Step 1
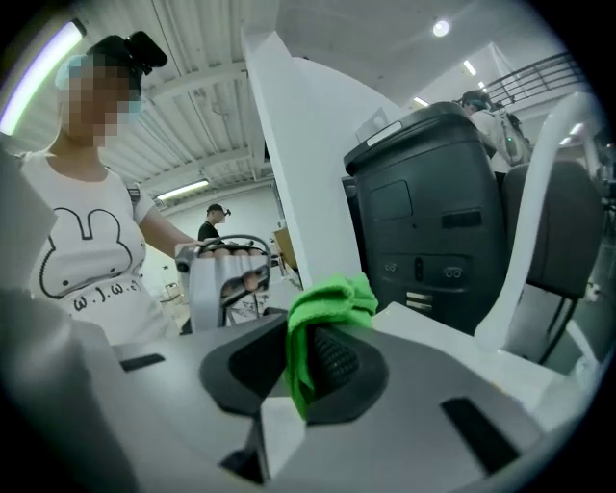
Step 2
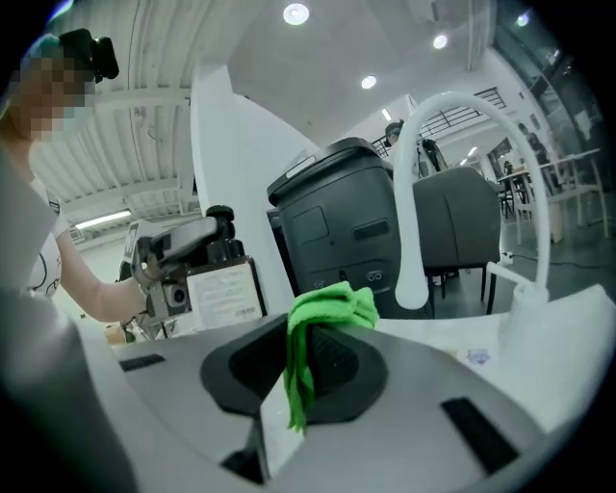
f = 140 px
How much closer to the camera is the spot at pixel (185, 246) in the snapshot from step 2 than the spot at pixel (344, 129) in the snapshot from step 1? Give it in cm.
133.5 cm
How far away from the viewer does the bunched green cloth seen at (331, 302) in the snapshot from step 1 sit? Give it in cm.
Around 9.2 cm
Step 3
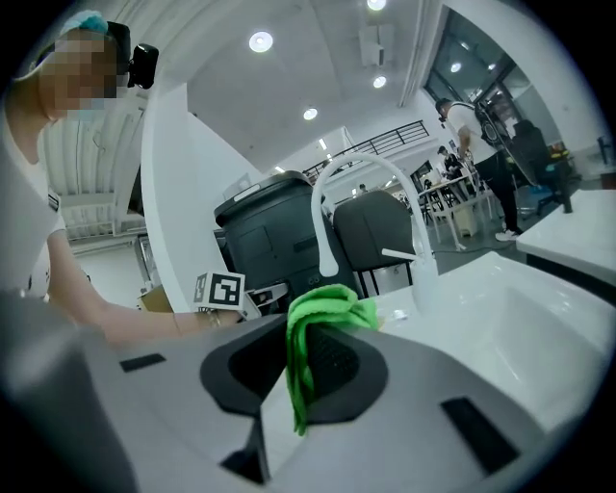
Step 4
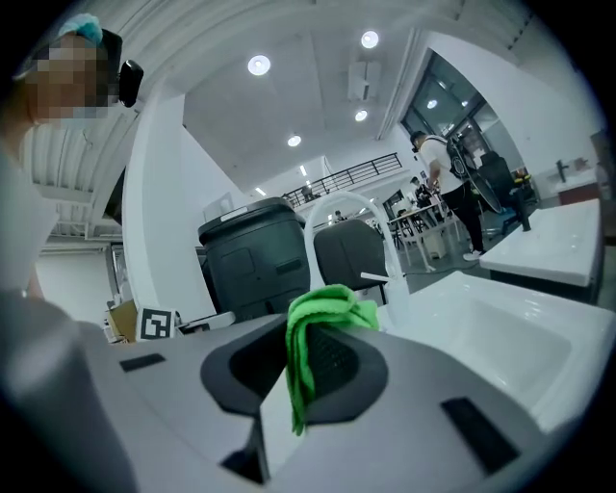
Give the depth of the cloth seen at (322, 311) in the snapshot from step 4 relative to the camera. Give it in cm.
Around 8.8 cm
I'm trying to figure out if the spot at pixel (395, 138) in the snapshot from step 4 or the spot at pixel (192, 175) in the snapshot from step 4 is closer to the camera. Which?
The spot at pixel (192, 175) in the snapshot from step 4
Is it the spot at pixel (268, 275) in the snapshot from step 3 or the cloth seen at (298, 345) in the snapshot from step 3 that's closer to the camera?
The cloth seen at (298, 345) in the snapshot from step 3
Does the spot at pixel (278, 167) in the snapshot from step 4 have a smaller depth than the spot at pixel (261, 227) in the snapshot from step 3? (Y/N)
N
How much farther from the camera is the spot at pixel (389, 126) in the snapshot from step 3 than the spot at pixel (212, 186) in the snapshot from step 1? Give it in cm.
90.4 cm
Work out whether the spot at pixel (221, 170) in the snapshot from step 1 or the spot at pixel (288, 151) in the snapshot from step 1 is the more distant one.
The spot at pixel (221, 170) in the snapshot from step 1
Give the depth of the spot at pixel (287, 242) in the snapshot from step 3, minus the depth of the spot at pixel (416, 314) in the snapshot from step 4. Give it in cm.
32.5 cm
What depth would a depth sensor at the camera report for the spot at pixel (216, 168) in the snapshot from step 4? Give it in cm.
Around 241.2 cm
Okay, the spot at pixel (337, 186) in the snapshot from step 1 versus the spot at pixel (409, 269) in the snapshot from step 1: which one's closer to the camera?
The spot at pixel (409, 269) in the snapshot from step 1
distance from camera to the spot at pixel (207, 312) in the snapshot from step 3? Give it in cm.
Around 21.0 cm
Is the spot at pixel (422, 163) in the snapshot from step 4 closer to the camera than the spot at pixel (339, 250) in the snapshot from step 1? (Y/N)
N
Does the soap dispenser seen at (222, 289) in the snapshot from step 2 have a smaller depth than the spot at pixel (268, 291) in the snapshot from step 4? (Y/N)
Y
